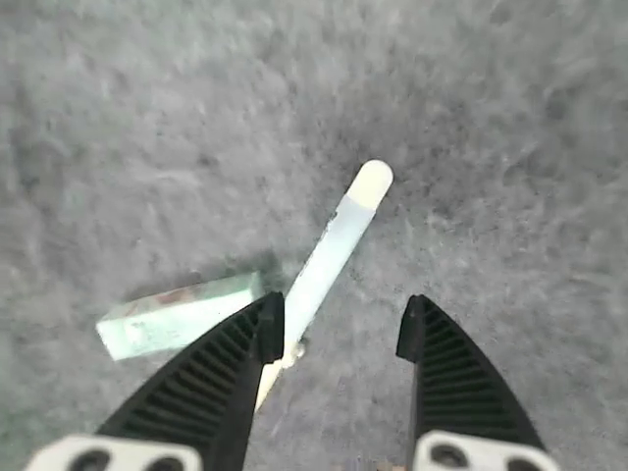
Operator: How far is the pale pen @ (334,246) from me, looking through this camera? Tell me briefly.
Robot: Relative to the camera, the pale pen @ (334,246) sits at a depth of 162 millimetres.
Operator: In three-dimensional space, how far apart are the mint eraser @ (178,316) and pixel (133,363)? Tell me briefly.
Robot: The direct distance between the mint eraser @ (178,316) and pixel (133,363) works out to 39 millimetres.
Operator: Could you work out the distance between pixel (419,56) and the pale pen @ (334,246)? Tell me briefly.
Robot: Going straight from pixel (419,56) to the pale pen @ (334,246) covers 72 millimetres.
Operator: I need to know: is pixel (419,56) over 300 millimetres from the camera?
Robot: nope
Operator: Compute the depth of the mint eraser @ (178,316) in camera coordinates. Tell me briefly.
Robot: The camera is separated from the mint eraser @ (178,316) by 164 millimetres.
